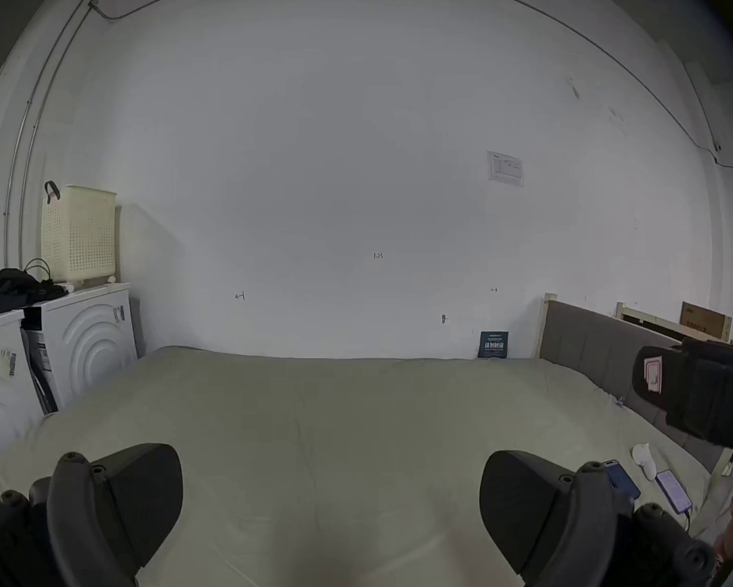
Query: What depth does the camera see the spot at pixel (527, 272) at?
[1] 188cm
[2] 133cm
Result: 2
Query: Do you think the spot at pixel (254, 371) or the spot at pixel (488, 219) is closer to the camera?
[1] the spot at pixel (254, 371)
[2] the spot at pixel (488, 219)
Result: 1
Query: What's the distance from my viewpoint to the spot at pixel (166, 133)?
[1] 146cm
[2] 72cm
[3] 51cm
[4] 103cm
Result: 4
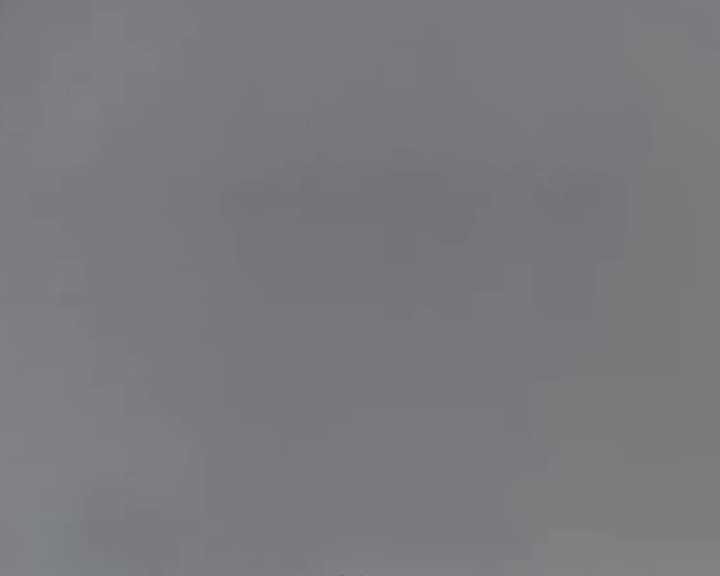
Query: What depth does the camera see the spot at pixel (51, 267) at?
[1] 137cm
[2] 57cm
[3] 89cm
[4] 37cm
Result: 3
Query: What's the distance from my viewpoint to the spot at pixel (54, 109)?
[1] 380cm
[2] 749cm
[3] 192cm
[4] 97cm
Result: 4
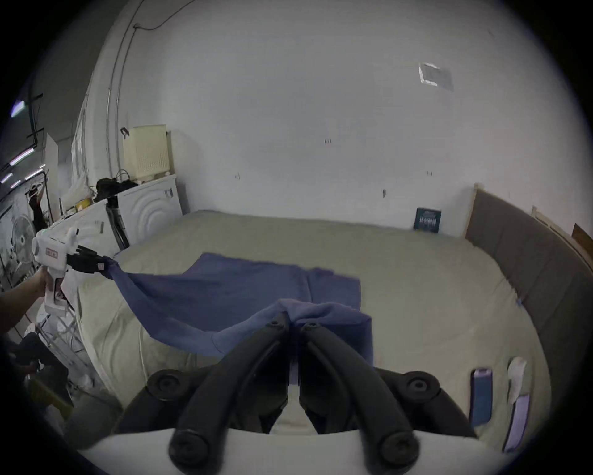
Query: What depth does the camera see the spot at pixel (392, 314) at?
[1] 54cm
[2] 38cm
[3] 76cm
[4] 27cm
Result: 2
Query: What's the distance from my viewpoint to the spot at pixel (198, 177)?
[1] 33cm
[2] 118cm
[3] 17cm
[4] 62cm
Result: 2
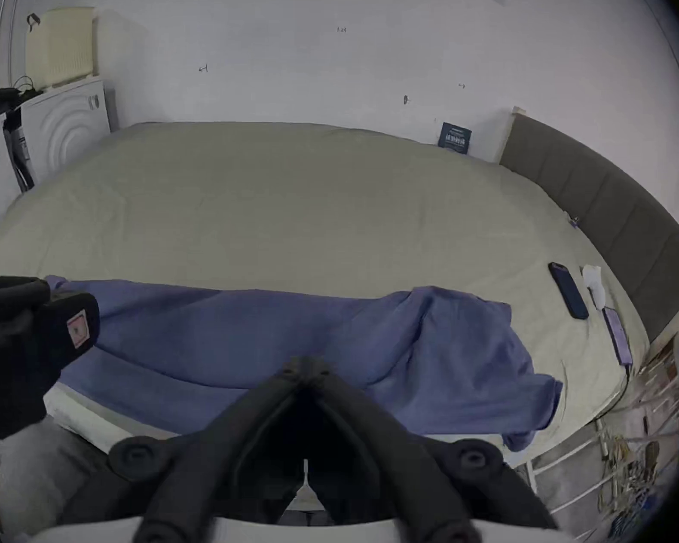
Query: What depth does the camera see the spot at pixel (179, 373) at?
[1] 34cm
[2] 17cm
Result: 2
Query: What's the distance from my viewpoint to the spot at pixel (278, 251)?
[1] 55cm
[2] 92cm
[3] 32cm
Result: 3
